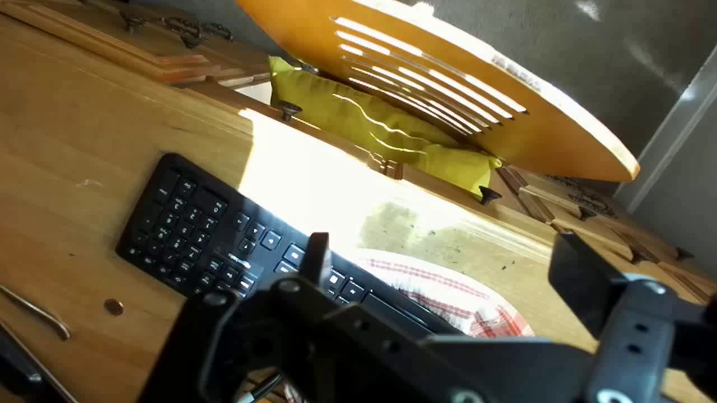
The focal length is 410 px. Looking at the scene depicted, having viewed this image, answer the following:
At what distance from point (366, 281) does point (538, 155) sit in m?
0.288

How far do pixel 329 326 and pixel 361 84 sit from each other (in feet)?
1.893

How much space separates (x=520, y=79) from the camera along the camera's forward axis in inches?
12.93

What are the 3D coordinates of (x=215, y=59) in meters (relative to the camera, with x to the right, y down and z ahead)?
(-0.223, -0.220, 0.627)

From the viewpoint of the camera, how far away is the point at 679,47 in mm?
898

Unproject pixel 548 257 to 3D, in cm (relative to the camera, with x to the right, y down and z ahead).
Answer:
(19.6, 5.7, 43.0)

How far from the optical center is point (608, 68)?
3.049 feet

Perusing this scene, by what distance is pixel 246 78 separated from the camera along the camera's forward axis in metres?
0.656

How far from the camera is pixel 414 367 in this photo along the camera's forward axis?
0.077 m

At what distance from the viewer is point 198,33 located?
729 millimetres

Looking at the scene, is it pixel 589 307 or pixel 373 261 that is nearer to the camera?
pixel 589 307

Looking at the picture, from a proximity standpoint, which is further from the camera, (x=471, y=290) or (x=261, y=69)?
(x=261, y=69)

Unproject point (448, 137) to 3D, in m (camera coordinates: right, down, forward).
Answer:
(0.144, -0.109, 0.680)

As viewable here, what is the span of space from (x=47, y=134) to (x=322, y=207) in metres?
0.297

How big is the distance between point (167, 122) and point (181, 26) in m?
0.425

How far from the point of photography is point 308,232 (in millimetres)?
431

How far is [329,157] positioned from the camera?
41.9 centimetres

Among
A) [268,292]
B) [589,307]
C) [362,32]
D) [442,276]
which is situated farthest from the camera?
[442,276]

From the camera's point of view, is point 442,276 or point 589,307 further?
point 442,276

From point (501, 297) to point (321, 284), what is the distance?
0.356 metres

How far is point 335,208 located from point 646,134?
0.908 meters

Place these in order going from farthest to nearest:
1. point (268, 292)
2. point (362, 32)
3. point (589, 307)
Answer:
point (362, 32) > point (589, 307) > point (268, 292)

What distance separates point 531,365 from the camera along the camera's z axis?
8.8 centimetres
